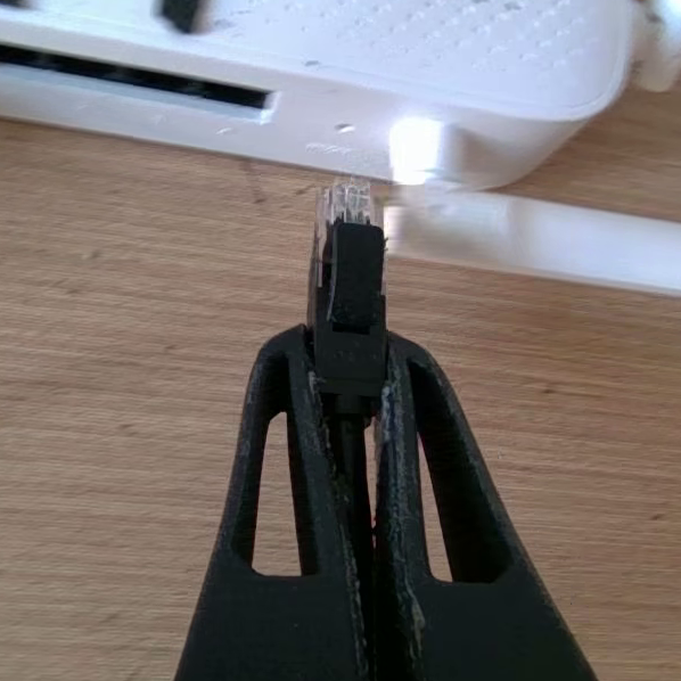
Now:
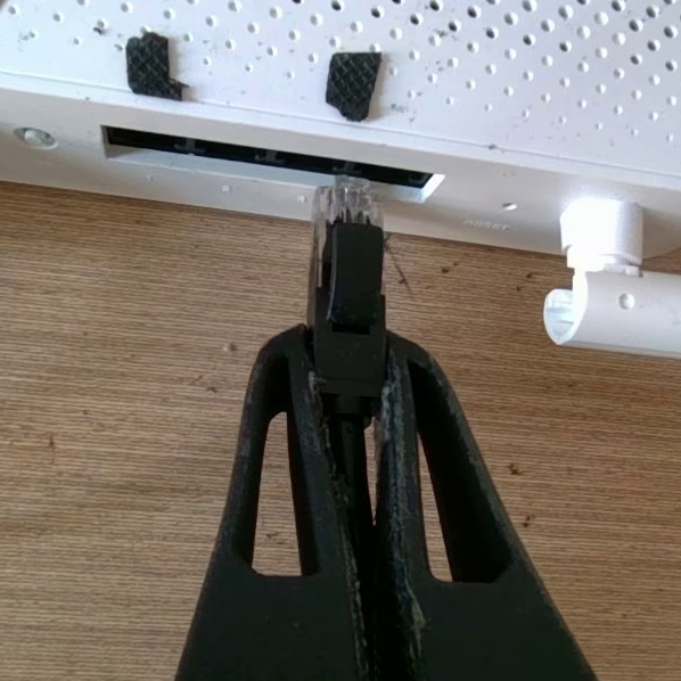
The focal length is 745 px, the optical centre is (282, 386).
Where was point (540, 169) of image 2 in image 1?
[359, 85]
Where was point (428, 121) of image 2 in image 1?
[253, 37]
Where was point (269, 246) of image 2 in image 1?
[134, 164]
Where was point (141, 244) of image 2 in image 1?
[11, 157]
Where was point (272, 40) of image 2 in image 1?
out of view
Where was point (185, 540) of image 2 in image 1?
[43, 427]
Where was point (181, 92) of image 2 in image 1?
[23, 0]
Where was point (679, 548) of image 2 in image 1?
[510, 451]
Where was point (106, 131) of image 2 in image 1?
out of view
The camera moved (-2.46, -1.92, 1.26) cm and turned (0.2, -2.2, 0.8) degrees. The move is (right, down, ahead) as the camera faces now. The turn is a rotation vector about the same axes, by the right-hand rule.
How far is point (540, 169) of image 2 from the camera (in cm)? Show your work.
Same point in image 1: (359, 85)
Lens distortion: small
Corrected for the turn = (359, 85) rotated by (-0.2, 2.2, -0.8) degrees = (384, 85)
Shift in x = 384 - 540 = -156 px
Pixels from centre = 384 - 282 = 102 px
Depth = (focal length * move right - pixels from centre * move ahead) / shift = (745 * (-2.46) - 102 * 1.26) / (-156) = (-1832.7 - 128.52) / (-156) = -1961.22 / (-156) = 12.6 cm
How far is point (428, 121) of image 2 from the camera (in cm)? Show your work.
Same point in image 1: (253, 37)
Lens distortion: small
Corrected for the turn = (253, 37) rotated by (-0.2, 2.2, -0.8) degrees = (277, 41)
Shift in x = 277 - 428 = -151 px
Pixels from centre = 277 - 282 = -5 px
Depth = (focal length * move right - pixels from centre * move ahead) / shift = (745 * (-2.46) - (-5) * 1.26) / (-151) = (-1832.7 - (-6.3)) / (-151) = -1826.4 / (-151) = 12.1 cm
